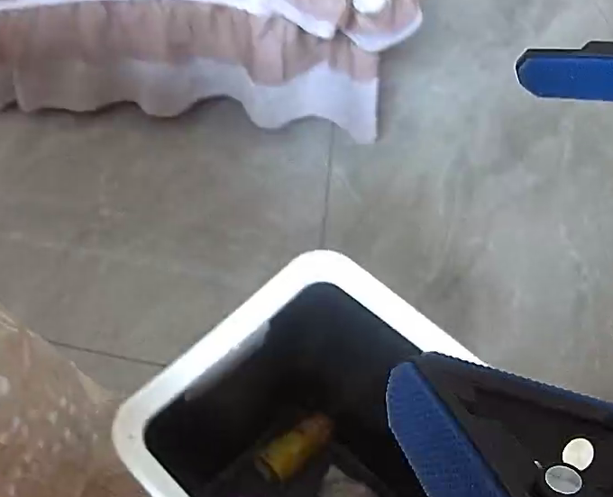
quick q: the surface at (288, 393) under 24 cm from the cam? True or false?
false
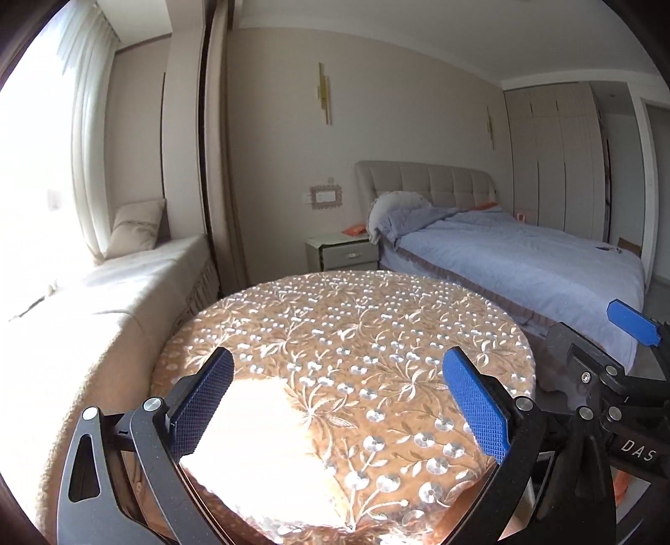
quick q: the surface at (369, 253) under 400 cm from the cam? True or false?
true
